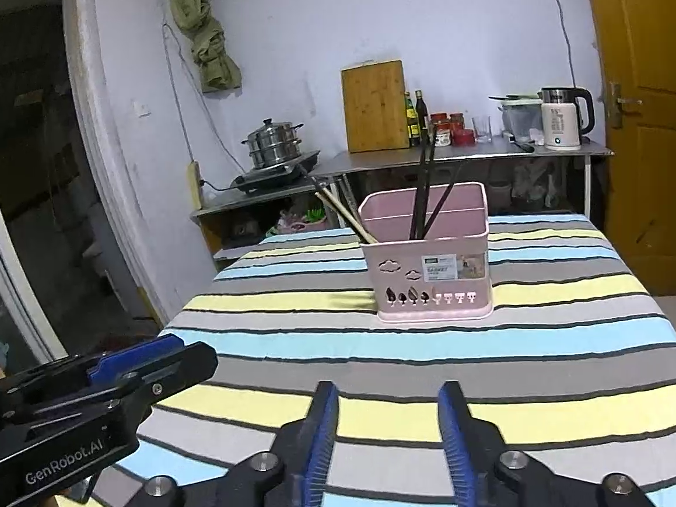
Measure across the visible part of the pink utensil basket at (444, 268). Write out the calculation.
True size ≈ 13.7 cm
Edges: (365, 259), (487, 249)
Size in pixels = √((487 − 365)² + (259 − 249)²) = 122 px
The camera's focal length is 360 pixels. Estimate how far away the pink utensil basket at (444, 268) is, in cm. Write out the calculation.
Distance = focal length × true size / size in pixels = 360 × 13.7 / 122 = 40.4 cm
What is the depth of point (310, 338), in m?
0.440
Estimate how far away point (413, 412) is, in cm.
31.6
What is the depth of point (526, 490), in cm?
6.7
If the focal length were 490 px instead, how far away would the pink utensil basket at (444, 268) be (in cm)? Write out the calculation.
Distance = focal length × true size / size in pixels = 490 × 13.7 / 122 = 55.0 cm
